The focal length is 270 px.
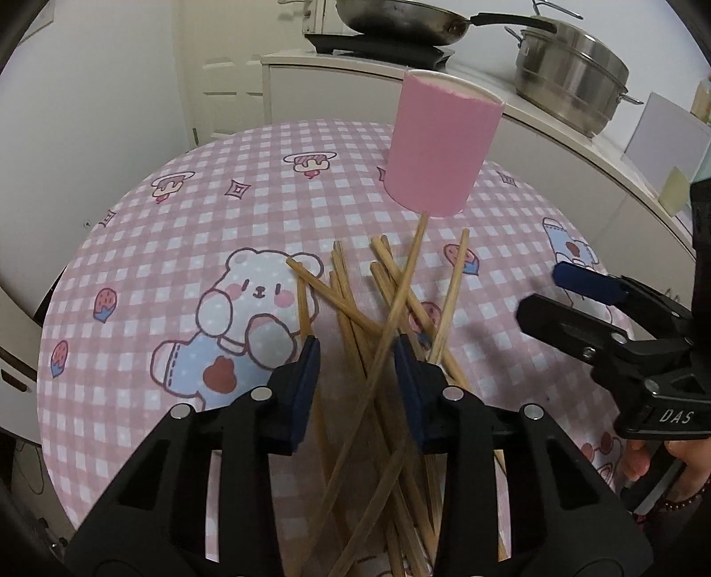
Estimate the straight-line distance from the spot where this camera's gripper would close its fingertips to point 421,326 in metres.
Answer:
0.048

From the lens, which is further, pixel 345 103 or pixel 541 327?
pixel 345 103

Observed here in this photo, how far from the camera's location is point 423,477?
10.6cm

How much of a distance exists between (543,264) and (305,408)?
8.91 inches

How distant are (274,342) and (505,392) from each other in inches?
5.42

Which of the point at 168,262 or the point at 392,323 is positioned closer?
the point at 392,323

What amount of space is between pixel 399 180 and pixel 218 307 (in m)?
0.166

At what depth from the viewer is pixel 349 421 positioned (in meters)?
0.122

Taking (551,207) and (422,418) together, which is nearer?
(422,418)

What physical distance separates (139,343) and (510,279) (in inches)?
10.43

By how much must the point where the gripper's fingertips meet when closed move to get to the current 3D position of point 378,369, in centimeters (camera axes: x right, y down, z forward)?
(1.1, 1.4, 0.3)

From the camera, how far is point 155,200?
207 mm

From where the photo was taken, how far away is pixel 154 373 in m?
0.119

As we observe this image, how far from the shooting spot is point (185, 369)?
125 millimetres

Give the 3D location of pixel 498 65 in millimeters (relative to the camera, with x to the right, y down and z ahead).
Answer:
(438, -652, 586)

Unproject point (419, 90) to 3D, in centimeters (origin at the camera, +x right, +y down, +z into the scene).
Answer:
(4.1, -12.4, 15.3)

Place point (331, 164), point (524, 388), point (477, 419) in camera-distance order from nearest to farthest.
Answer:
point (477, 419)
point (524, 388)
point (331, 164)

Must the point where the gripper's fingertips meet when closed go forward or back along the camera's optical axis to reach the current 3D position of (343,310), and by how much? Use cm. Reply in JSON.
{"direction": "forward", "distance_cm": 2.7}

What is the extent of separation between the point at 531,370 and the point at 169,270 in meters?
0.255

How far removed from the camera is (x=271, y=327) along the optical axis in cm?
14.9

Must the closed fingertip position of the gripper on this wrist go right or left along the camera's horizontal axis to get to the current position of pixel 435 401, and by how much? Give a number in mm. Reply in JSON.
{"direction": "right", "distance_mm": 24}

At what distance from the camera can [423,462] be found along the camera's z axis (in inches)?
4.34

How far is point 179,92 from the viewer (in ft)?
3.386

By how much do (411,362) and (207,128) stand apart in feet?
5.326

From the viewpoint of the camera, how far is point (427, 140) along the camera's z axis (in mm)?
175

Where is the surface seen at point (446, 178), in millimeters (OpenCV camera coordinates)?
(67, -73, 193)

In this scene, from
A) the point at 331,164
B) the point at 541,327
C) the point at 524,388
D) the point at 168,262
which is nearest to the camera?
the point at 541,327
